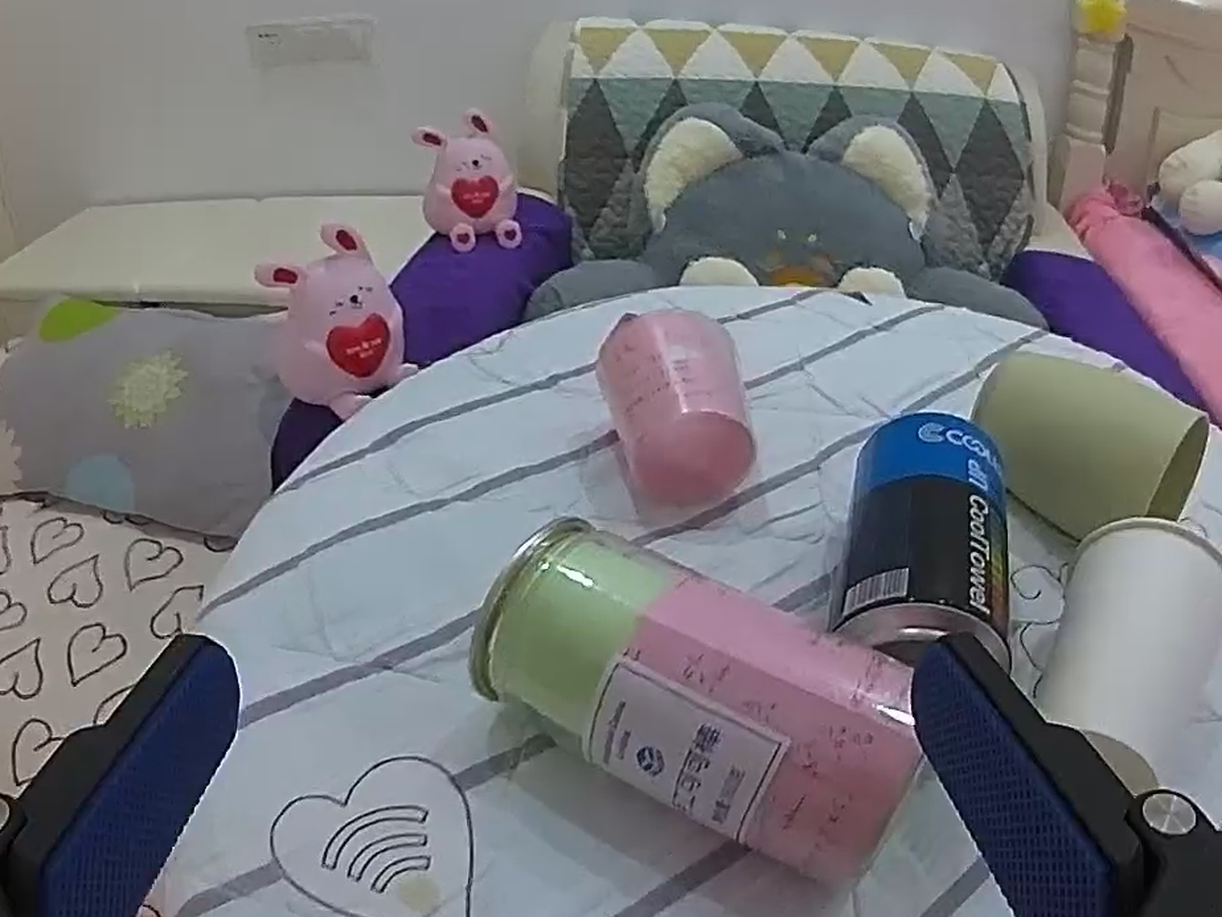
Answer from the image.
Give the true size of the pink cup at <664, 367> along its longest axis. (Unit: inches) 3.4
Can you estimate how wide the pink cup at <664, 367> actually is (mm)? 56
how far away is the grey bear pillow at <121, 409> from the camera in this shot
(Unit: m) 0.960
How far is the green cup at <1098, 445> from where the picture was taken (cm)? 28.5
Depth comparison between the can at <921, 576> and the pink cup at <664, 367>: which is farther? pink cup
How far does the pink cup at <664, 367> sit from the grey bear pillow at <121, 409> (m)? 0.885
